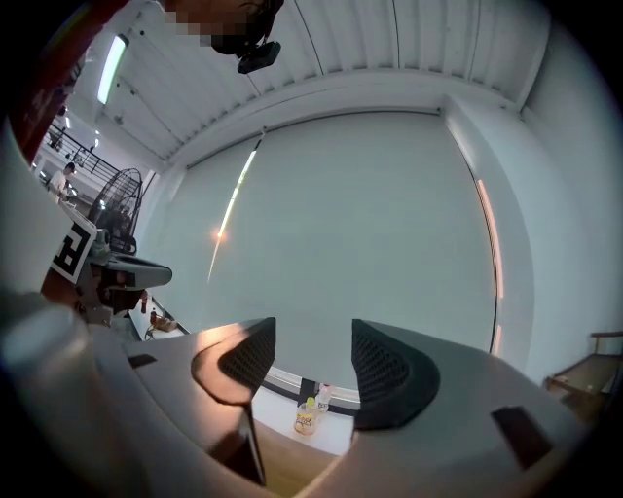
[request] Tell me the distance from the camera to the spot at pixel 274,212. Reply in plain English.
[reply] The camera depth at the spot at pixel 274,212 is 910 millimeters.
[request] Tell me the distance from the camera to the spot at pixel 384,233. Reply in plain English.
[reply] The camera depth at the spot at pixel 384,233 is 666 millimeters.
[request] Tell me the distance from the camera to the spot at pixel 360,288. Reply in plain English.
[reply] The camera depth at the spot at pixel 360,288 is 630 millimeters.
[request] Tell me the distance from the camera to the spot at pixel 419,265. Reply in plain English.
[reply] The camera depth at the spot at pixel 419,265 is 577 millimeters.
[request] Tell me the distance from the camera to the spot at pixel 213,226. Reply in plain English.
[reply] The camera depth at the spot at pixel 213,226 is 1091 millimeters.
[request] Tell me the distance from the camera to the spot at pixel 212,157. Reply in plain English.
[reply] The camera depth at the spot at pixel 212,157 is 1619 millimeters.
